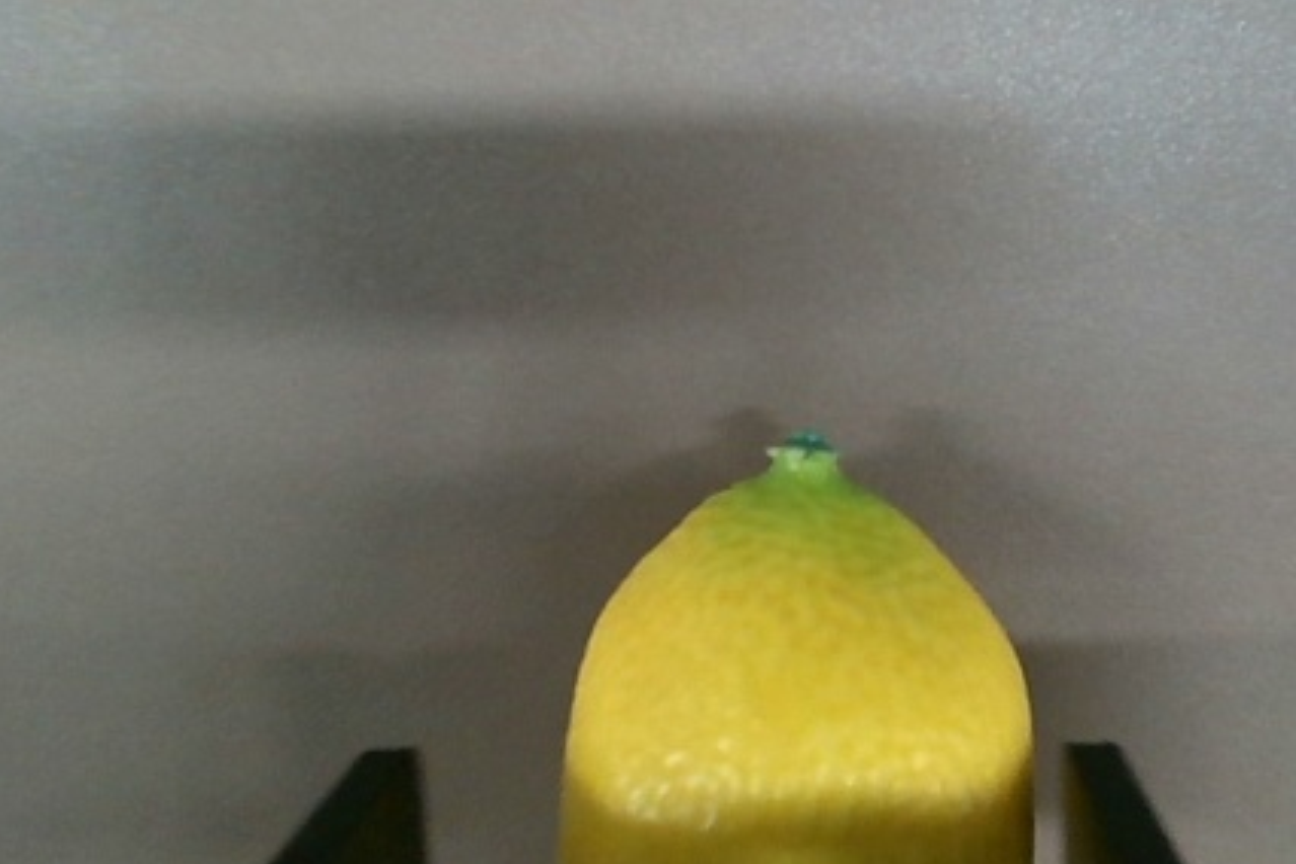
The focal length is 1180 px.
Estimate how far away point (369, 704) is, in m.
0.178
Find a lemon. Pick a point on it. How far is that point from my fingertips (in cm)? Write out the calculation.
Where the fingertips would meet: pixel (745, 771), depth ≈ 16.4 cm
Lemon: pixel (798, 801), depth ≈ 11.9 cm
Ahead = object depth - fingertip depth = 11.9 - 16.4 = -4.5 cm
Right of the fingertips ≈ 0.8 cm
Down from the fingertips ≈ -1.3 cm
Straight-line distance = √(ahead² + right² + down²) = √((-4.5)² + 0.8² + (-1.3)²) = 4.8 cm
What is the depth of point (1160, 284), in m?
0.164
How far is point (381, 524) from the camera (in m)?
0.173
